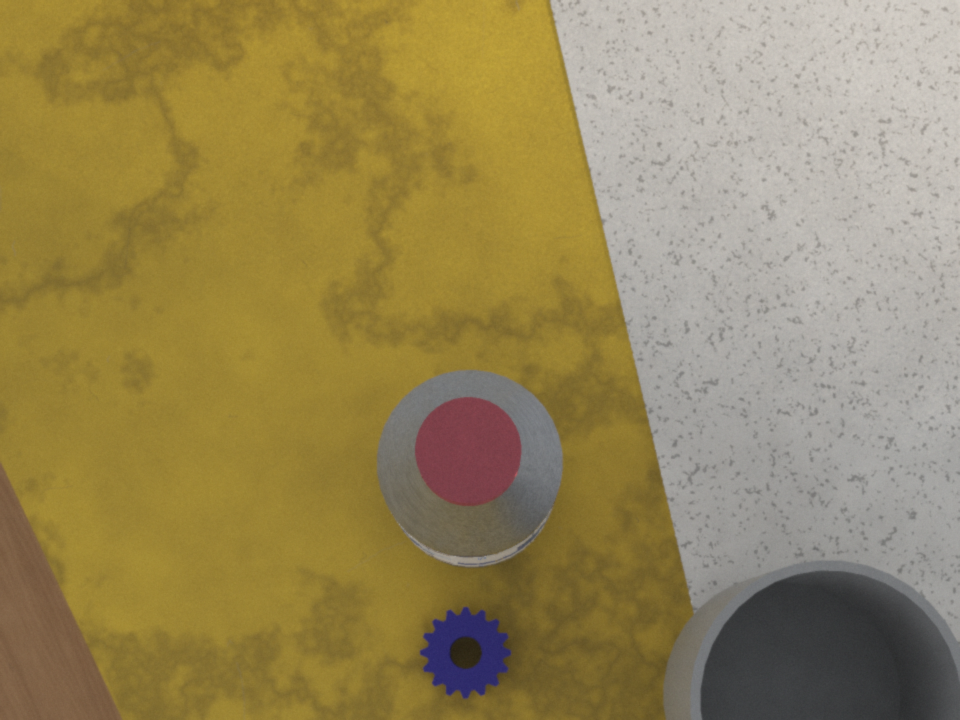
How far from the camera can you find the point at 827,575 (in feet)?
2.411

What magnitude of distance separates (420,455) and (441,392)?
3.7 cm

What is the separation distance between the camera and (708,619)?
72.3cm

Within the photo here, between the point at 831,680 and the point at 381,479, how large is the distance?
7.19 inches

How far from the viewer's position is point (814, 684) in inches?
31.57

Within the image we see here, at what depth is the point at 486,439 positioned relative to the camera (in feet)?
2.229

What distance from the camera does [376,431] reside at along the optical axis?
819 millimetres

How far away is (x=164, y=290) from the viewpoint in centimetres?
82.5

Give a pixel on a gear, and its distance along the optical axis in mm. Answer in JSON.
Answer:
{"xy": [445, 643], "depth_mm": 792}

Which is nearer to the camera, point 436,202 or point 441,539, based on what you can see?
point 441,539

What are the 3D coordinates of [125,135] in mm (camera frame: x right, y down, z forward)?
(-122, -77, 832)

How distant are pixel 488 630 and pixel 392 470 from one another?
0.102 meters

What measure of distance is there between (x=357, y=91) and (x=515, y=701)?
215mm

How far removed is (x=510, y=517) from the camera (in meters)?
0.706

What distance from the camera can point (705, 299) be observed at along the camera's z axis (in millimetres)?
822

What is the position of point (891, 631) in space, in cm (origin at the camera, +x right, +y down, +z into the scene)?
(13.3, 8.8, 78.0)
